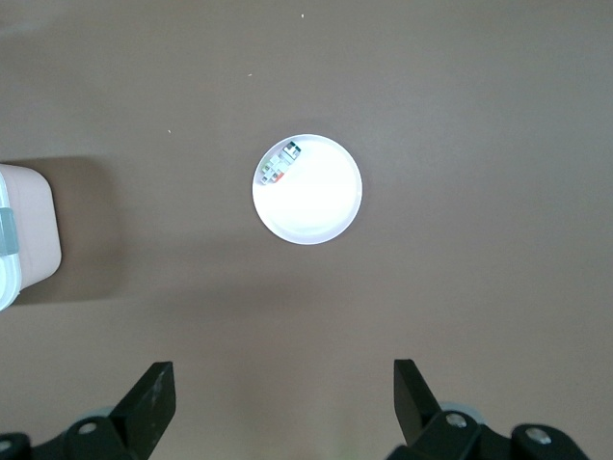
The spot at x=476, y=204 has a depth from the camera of 0.642 m.
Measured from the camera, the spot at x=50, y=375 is 0.699 m away.
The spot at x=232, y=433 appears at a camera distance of 0.704 m.
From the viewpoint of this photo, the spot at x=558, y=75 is 0.613 m away.
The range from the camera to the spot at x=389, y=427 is 0.695 m.
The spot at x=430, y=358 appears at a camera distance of 0.677 m.
